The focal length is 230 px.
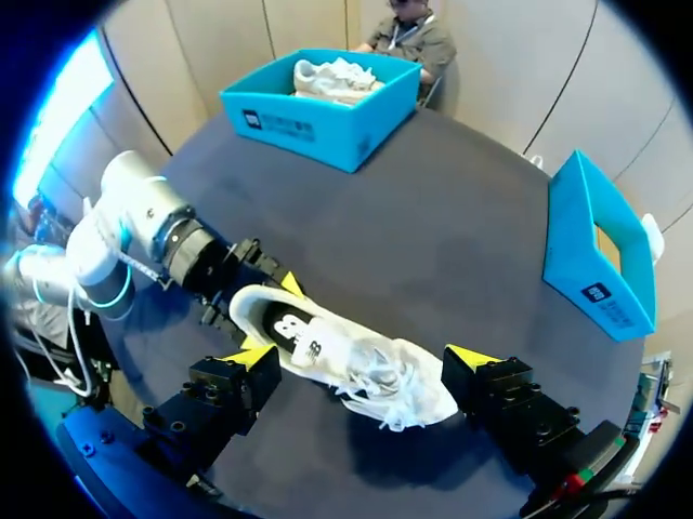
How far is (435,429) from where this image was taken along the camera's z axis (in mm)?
250

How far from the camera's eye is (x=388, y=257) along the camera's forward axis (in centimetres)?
34.1

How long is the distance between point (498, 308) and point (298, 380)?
12.55 inches

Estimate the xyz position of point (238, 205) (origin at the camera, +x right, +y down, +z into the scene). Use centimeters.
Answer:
(-23.4, -11.4, 37.9)

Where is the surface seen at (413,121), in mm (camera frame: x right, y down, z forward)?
(125, -352, 467)

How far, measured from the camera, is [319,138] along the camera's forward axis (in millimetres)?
354

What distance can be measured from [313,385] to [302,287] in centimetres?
14.2

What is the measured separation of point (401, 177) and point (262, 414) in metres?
0.458

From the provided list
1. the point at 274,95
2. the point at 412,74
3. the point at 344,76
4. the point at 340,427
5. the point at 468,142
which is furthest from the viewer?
the point at 468,142

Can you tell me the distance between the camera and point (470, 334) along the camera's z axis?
299mm

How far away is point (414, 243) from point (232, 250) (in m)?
0.262

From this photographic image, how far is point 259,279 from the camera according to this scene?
0.951ft

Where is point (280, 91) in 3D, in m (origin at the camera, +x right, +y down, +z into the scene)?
(-0.234, -0.504, 0.486)

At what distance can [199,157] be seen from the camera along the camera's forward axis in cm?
44.4

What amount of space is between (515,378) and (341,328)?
17.1 centimetres

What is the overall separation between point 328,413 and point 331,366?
0.124 meters

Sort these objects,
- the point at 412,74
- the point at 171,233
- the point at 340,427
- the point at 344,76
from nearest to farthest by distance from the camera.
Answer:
the point at 171,233
the point at 340,427
the point at 412,74
the point at 344,76

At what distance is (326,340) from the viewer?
20.0 centimetres

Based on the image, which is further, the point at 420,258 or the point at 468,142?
the point at 468,142

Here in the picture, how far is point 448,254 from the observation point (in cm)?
34.4

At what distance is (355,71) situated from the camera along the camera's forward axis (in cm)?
39.5

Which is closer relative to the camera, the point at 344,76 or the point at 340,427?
the point at 340,427
